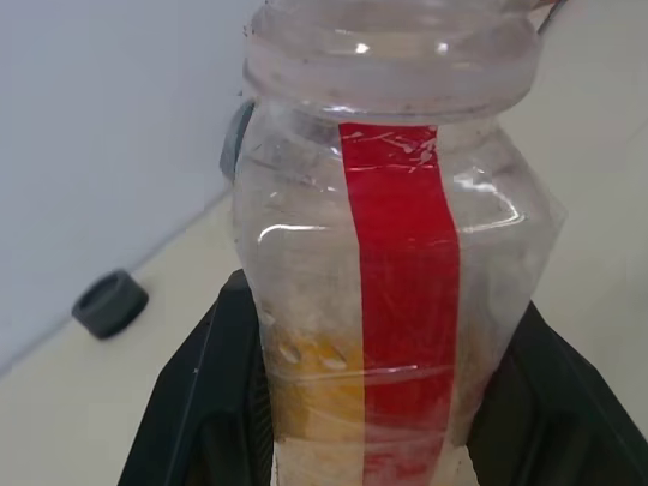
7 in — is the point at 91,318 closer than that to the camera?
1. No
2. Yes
1.
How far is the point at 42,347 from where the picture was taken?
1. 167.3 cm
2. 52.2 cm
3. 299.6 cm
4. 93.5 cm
2.
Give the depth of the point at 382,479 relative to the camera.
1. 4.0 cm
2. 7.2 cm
2.
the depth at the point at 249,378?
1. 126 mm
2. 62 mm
2.
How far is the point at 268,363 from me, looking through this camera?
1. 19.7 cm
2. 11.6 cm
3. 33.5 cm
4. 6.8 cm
4.
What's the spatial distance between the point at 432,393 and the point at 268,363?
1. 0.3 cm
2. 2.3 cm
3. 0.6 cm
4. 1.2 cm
2.
